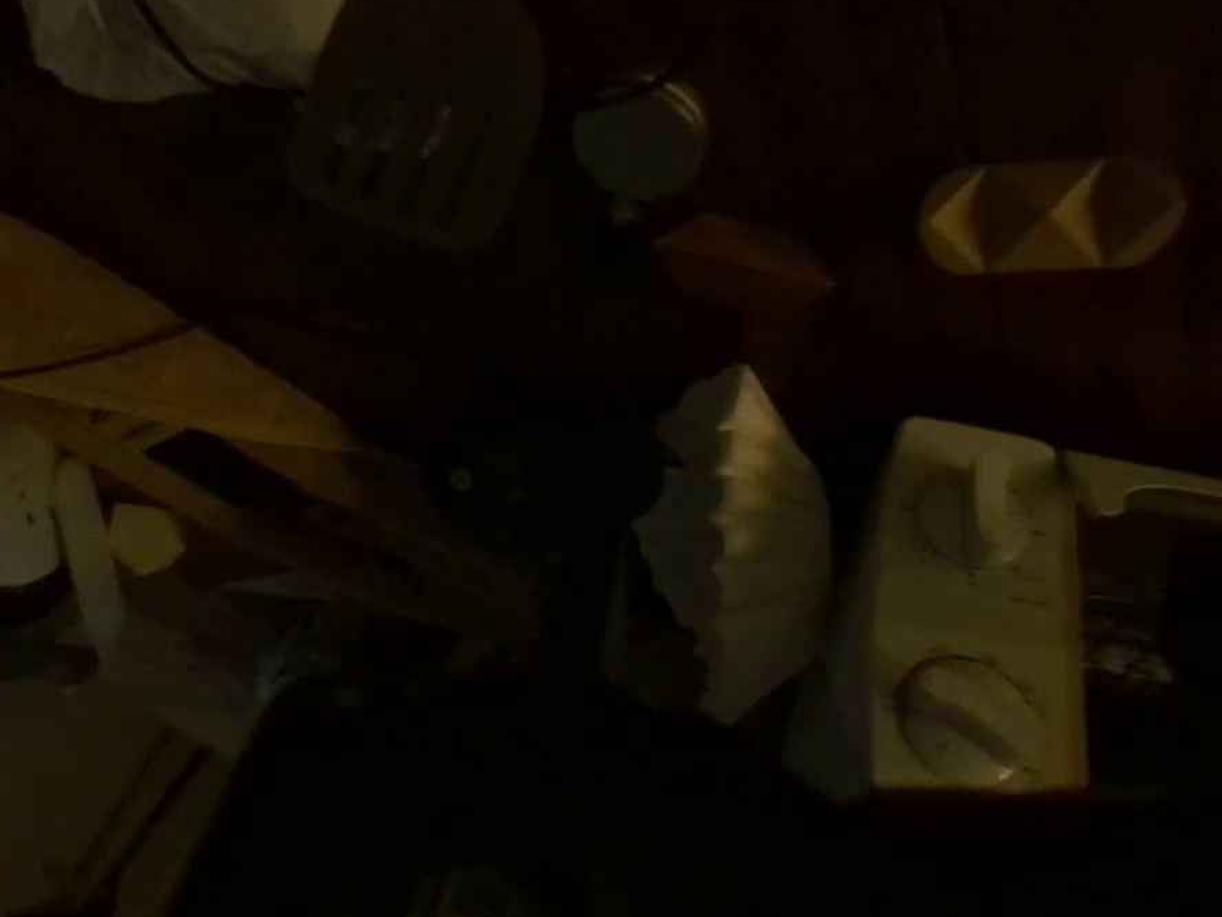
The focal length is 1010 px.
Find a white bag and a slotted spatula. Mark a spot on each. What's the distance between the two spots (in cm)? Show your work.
White bag: pixel (200, 28), depth ≈ 29.5 cm
Slotted spatula: pixel (419, 109), depth ≈ 31.0 cm
Difference in the image plane ≈ 6.3 cm
Depth difference = 31.0 − 29.5 = 1.5 cm
Distance = √(difference in the image plane² + depth difference²) = √(6.3² + 1.5²) = 6.5 cm
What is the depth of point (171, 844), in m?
1.866
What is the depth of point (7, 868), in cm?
169.7
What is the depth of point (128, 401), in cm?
42.2
